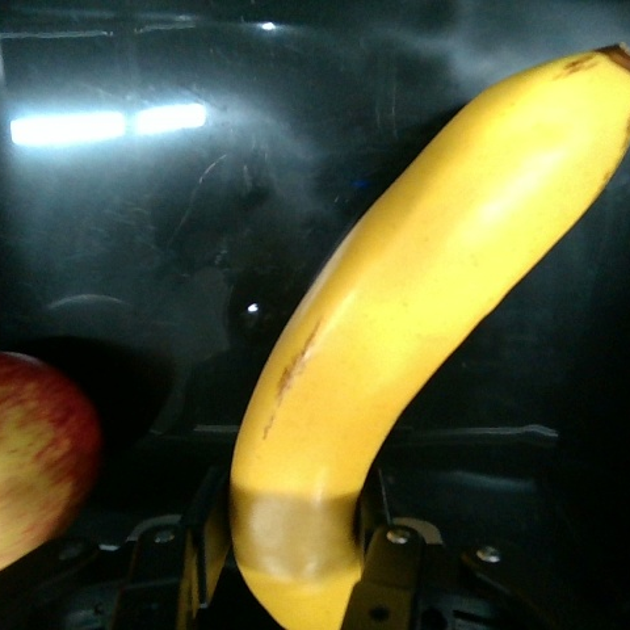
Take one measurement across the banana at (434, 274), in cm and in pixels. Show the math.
Physical size ≈ 15.2 cm
Endpoints: (248, 584), (565, 58)
Size in the image = sqrt((565 - 248)^2 + (584 - 58)^2) = 614 px
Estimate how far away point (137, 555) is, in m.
0.11
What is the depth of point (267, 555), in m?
0.14
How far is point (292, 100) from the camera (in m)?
0.15
